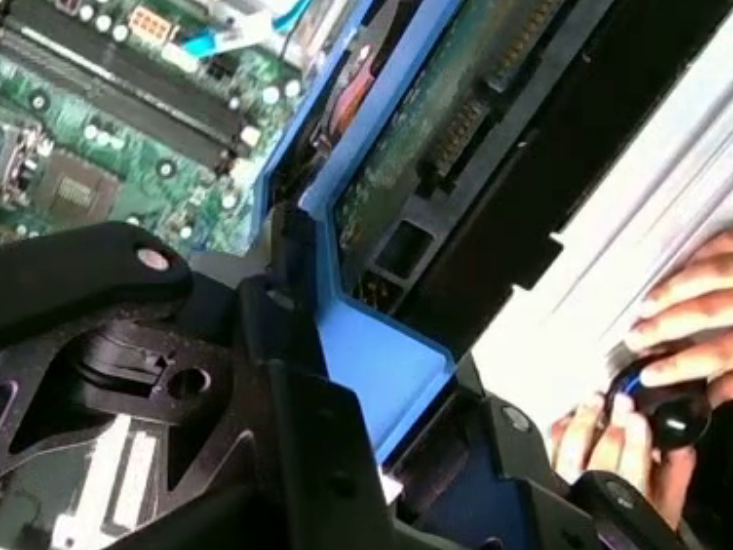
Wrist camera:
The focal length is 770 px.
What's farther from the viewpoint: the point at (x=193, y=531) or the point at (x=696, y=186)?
the point at (x=696, y=186)

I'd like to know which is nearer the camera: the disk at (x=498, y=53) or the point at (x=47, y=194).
the disk at (x=498, y=53)

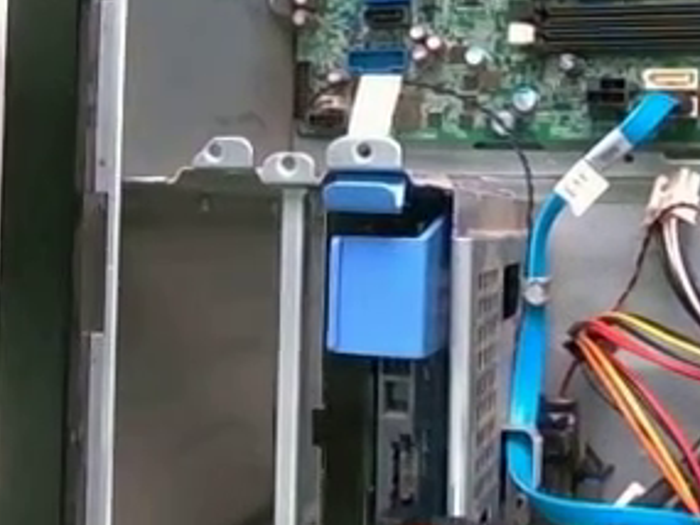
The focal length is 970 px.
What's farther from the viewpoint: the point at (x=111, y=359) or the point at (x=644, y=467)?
the point at (x=644, y=467)

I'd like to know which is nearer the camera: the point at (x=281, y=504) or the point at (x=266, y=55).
the point at (x=281, y=504)

